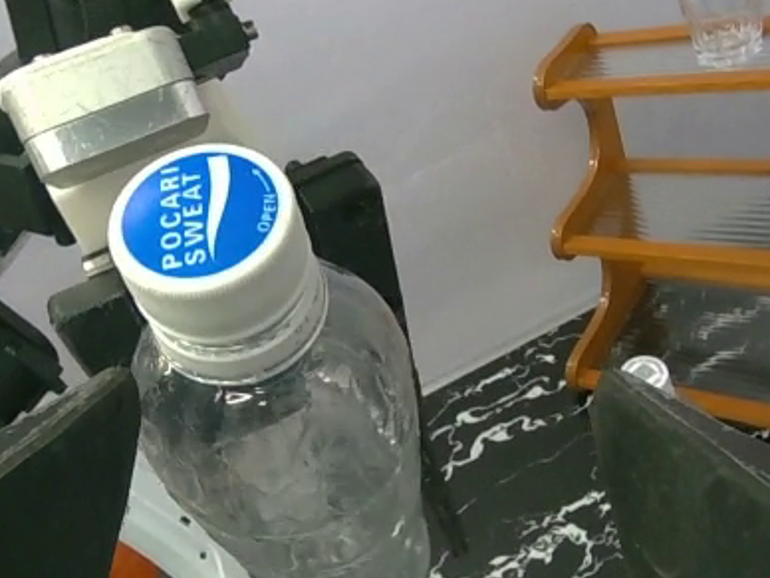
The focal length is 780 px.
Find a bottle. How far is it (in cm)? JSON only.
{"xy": [272, 364], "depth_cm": 13.4}
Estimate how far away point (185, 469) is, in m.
0.149
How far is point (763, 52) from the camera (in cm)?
57.6
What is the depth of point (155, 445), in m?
0.152
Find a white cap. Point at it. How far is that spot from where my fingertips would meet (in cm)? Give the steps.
Where the fingertips would meet: at (365, 386), depth ~ 14.9 cm
White cap: at (215, 261), depth ~ 11.1 cm
Ahead = object depth - fingertip depth = 11.1 - 14.9 = -3.8 cm
Right of the fingertips ~ -2.1 cm
Down from the fingertips ~ -2.3 cm
Straight-line distance = sqrt(ahead**2 + right**2 + down**2) = sqrt((-3.8)**2 + (-2.1)**2 + (-2.3)**2) = 4.9 cm
